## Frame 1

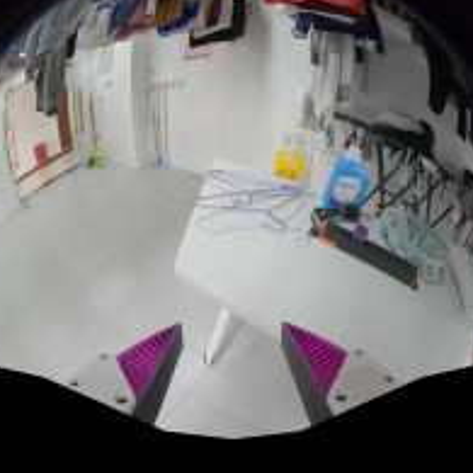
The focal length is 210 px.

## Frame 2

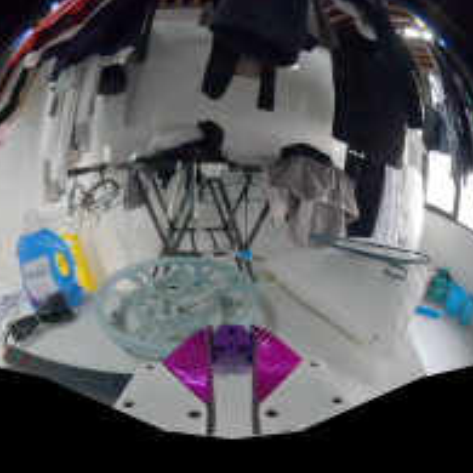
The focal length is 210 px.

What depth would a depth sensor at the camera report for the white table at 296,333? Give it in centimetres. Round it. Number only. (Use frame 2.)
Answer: 37
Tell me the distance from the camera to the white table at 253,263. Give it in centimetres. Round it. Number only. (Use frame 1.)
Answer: 45
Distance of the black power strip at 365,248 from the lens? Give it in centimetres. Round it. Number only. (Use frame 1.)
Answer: 47
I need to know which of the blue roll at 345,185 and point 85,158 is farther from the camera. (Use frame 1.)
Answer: point 85,158
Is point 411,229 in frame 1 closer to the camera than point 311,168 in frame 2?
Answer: yes
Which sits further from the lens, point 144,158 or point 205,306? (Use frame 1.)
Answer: point 144,158
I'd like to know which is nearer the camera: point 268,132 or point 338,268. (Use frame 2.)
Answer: point 338,268
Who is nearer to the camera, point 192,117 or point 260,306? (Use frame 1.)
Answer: point 260,306
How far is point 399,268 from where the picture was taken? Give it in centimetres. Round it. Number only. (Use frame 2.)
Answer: 35
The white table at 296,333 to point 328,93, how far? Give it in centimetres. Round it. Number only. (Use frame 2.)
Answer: 204
